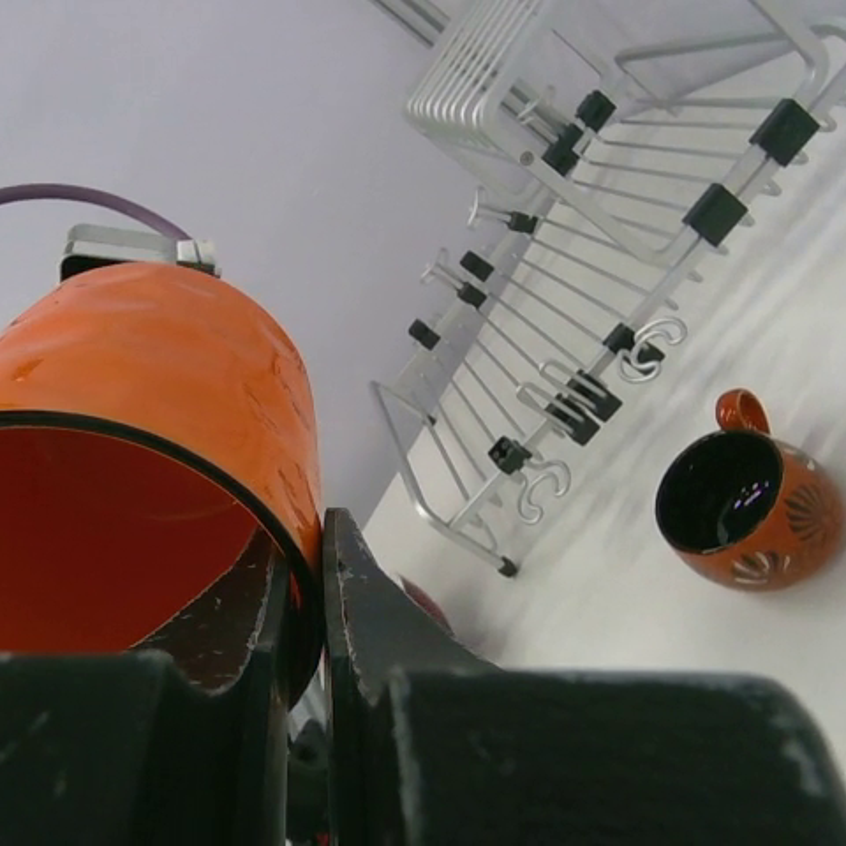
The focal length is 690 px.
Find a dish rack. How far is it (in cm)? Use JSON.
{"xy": [638, 189], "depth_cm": 67.1}
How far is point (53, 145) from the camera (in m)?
0.745
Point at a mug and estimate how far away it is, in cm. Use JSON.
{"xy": [734, 512], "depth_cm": 38.5}
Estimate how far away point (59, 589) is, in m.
0.156
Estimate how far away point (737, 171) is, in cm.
44.2
